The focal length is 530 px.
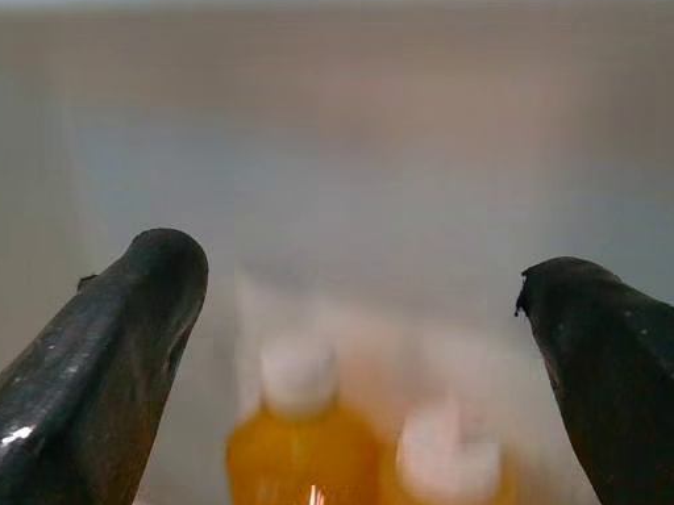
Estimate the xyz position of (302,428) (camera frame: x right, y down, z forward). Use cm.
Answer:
(-1.2, 6.1, 18.3)

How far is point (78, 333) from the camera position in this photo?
62mm

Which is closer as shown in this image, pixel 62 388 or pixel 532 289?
pixel 62 388

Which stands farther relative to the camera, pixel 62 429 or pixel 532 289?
pixel 532 289

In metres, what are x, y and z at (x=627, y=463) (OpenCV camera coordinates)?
(0.038, 0.028, 0.070)

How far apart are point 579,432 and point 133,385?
0.216ft

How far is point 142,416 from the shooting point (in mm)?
70

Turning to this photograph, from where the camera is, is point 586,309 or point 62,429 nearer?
point 62,429

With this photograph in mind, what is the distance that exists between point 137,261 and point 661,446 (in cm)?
7.6

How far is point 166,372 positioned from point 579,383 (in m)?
0.063

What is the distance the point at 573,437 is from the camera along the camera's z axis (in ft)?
0.275

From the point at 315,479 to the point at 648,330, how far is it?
0.141 meters

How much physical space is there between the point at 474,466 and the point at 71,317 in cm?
13.5

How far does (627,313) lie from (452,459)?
0.104 meters

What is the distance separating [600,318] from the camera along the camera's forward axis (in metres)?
0.078

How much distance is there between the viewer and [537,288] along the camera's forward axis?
0.319 ft

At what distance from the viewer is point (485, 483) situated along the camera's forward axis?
0.162 metres

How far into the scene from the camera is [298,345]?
7.19 inches

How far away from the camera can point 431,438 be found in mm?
166

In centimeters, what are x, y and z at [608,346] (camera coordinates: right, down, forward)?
(3.8, 1.3, 7.5)

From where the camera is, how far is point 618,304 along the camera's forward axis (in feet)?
0.252
